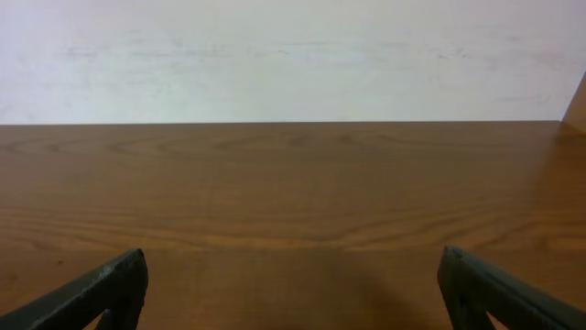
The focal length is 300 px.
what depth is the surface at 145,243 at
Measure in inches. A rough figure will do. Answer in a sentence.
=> The range from the camera to the surface at 145,243 is 13 inches.
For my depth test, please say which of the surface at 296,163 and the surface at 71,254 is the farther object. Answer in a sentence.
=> Between the surface at 71,254 and the surface at 296,163, the one that lies farther from the camera is the surface at 296,163.
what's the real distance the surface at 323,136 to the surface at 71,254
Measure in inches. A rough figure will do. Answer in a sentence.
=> The actual distance between the surface at 323,136 and the surface at 71,254 is close to 16 inches.
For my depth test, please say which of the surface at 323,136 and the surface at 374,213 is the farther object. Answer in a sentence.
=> Between the surface at 323,136 and the surface at 374,213, the one lying at greater depth is the surface at 323,136.
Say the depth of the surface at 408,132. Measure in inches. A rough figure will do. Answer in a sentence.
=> The depth of the surface at 408,132 is 22 inches.
